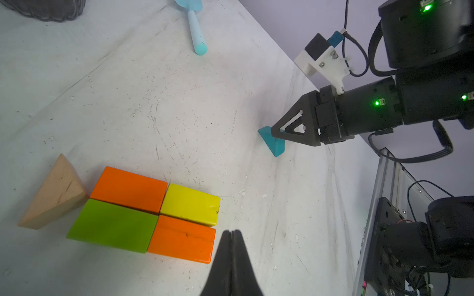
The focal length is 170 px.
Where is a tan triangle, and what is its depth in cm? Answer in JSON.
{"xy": [55, 194], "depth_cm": 13.8}
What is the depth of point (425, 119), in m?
0.173
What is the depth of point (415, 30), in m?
0.148
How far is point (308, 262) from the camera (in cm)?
24.1
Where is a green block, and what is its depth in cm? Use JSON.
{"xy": [112, 225], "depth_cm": 14.4}
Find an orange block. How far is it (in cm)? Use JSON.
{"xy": [128, 188], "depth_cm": 16.2}
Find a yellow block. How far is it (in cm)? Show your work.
Position in the image: (191, 203)
Edges: (164, 198), (218, 211)
Size in the image = sqrt((218 - 164)^2 + (211 - 198)^2) = 56 px
Actual size: about 5.9 cm
Depth = focal length * actual size / size in the image = 170 * 5.9 / 56 = 17.9 cm
